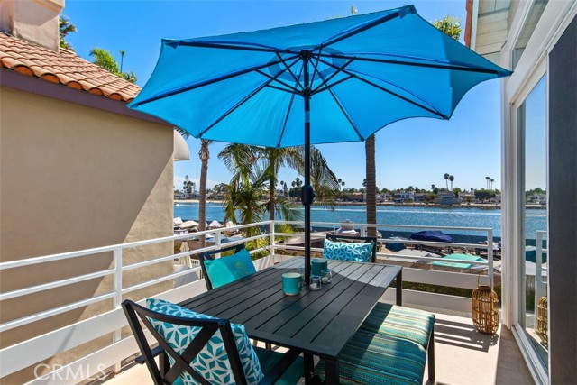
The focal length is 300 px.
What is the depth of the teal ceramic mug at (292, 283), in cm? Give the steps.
Edges: (291, 272), (291, 295)
Actual size ≈ 16.7 cm
Size in pixels = 295 − 272 = 23 px
Distance = focal length × actual size / size in pixels = 300 × 16.7 / 23 = 217.8 cm
